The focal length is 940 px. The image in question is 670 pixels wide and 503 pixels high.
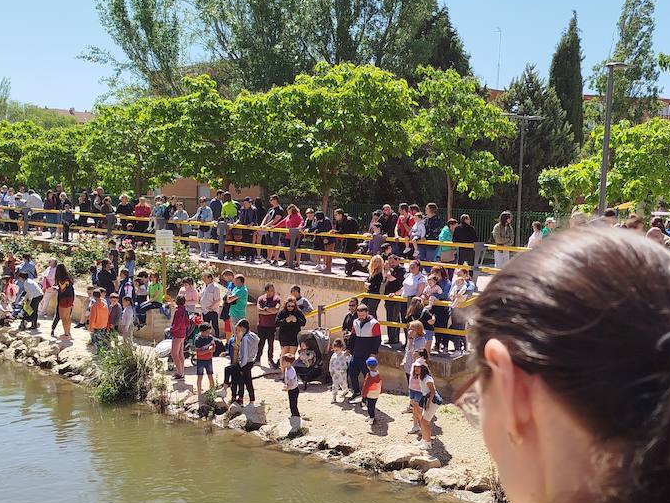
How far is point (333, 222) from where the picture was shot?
19.9m

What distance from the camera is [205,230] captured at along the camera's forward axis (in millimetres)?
24312

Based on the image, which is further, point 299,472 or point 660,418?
point 299,472

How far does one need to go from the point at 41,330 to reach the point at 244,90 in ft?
43.3

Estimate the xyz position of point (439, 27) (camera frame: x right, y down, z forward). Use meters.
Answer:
(3.85, -8.15, 34.74)

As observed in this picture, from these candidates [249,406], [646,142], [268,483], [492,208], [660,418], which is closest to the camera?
[660,418]

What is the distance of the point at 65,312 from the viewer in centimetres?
2000

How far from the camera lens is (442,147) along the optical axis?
26959 mm

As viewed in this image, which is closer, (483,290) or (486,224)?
(483,290)

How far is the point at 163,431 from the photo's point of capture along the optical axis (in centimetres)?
1413

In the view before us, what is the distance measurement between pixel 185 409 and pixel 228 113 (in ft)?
43.6

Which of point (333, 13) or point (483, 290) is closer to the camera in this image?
point (483, 290)

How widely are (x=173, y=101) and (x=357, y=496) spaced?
1847 cm

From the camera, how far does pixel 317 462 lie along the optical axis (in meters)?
12.3

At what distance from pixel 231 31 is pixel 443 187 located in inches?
421

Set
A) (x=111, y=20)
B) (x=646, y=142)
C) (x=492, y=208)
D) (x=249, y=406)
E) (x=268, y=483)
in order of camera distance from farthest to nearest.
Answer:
1. (x=111, y=20)
2. (x=492, y=208)
3. (x=646, y=142)
4. (x=249, y=406)
5. (x=268, y=483)

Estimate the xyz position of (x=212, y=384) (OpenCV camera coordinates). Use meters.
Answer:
(-1.88, 2.06, 14.62)

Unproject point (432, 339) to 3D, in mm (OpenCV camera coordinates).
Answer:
(1375, 1240, 13122)

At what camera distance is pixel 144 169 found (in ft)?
103

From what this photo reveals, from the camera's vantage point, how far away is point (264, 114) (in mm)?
25322

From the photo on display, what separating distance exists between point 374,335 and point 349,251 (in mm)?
5532

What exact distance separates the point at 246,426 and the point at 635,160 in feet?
54.8

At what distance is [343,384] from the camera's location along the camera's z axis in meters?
13.9
